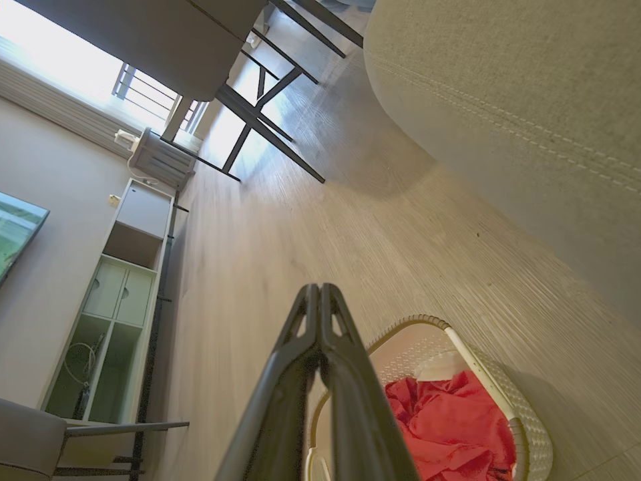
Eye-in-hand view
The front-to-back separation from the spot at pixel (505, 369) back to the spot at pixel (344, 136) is 641 mm.
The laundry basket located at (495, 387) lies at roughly 319 mm from the camera.
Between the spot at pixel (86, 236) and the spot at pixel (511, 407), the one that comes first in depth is the spot at pixel (511, 407).
